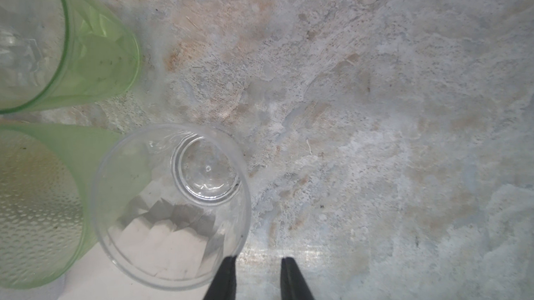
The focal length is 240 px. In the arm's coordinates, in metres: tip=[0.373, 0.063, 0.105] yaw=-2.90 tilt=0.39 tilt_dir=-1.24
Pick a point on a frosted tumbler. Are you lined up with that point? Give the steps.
Frosted tumbler: at (35, 49)
Going straight down, the gripper lands at: (260, 193)
Offset right in the picture ≈ -0.168 m
Offset up in the picture ≈ 0.104 m
Picture right, in the arm's axes = (cos(yaw), sin(yaw)) = (cos(-2.90), sin(-2.90)) = (-0.971, -0.239)
Picture up, in the arm's axes = (-sin(yaw), cos(yaw)) = (0.239, -0.971)
Move = offset right × picture right + offset up × picture up = -0.168 × (-0.971, -0.239) + 0.104 × (0.239, -0.971) = (0.188, -0.061) m
Target = tip + move = (0.373, 0.063) + (0.188, -0.061) = (0.561, 0.002) m
Length of the move = √(0.188² + (-0.061)²) = 0.198 m
Lined up (within 0.02 m)? 0.198 ≥ 0.02, so no
